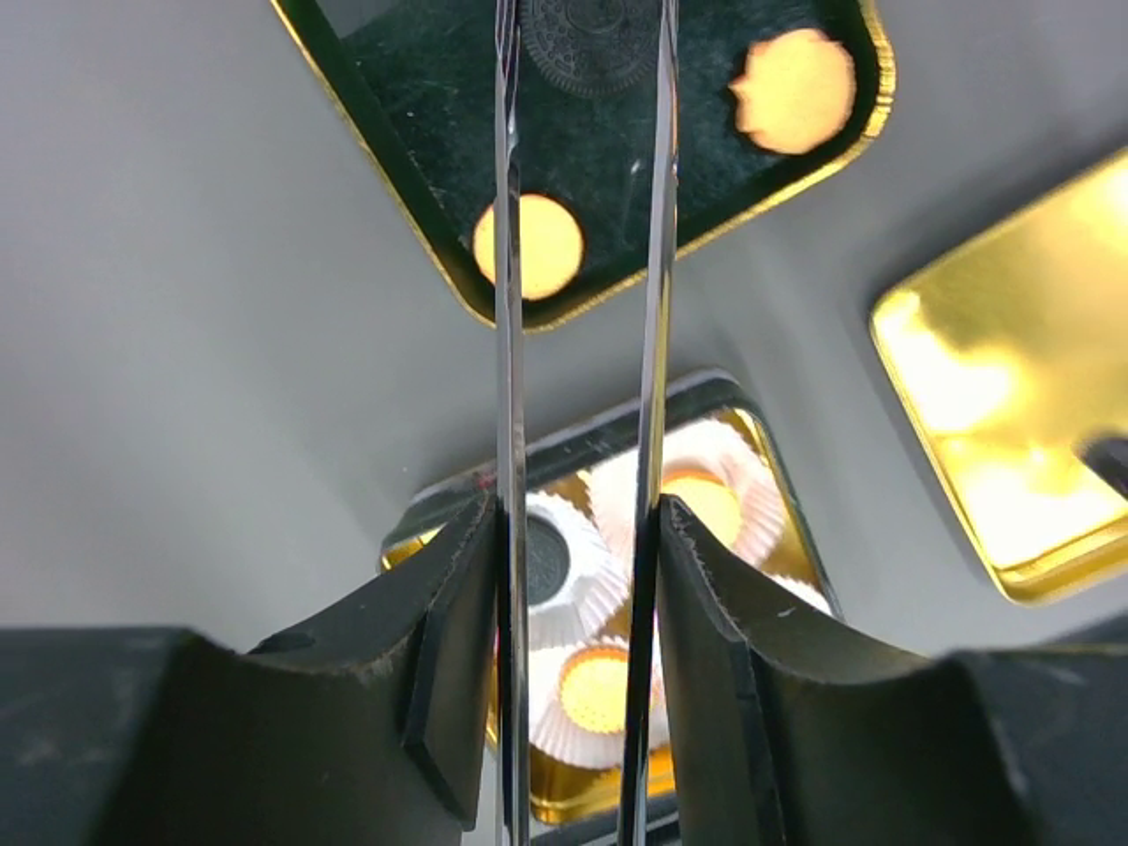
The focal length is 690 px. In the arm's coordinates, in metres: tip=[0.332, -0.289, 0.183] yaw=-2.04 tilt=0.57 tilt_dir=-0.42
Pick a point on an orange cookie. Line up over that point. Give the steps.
Orange cookie: pixel (794, 92)
Where the gripper would land: (594, 357)
Offset right in the image ≈ 0.074 m
Offset up in the image ≈ 0.105 m
Image right, in the arm's axes = (cos(yaw), sin(yaw)) = (cos(-2.04), sin(-2.04)) = (-0.452, -0.892)
Image up, in the arm's axes = (-sin(yaw), cos(yaw)) = (0.892, -0.452)
Move = offset right × image right + offset up × image up = 0.074 × (-0.452, -0.892) + 0.105 × (0.892, -0.452) = (0.060, -0.113) m
Goal = tip + move = (0.332, -0.289) + (0.060, -0.113) = (0.392, -0.402) m
Length of the move = √(0.060² + (-0.113)²) = 0.128 m
Lined up before moving (within 0.02 m)? 0.128 ≥ 0.02, so no
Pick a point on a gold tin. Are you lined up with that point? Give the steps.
Gold tin: pixel (1000, 342)
Where the gripper would land: (594, 357)
Offset right in the image ≈ 0.177 m
Offset up in the image ≈ 0.008 m
Image right, in the arm's axes = (cos(yaw), sin(yaw)) = (cos(-2.04), sin(-2.04)) = (-0.452, -0.892)
Image up, in the arm's axes = (-sin(yaw), cos(yaw)) = (0.892, -0.452)
Move = offset right × image right + offset up × image up = 0.177 × (-0.452, -0.892) + 0.008 × (0.892, -0.452) = (-0.073, -0.162) m
Goal = tip + move = (0.332, -0.289) + (-0.073, -0.162) = (0.259, -0.451) m
Length of the move = √((-0.073)² + (-0.162)²) = 0.178 m
Lined up (within 0.02 m)? 0.178 ≥ 0.02, so no
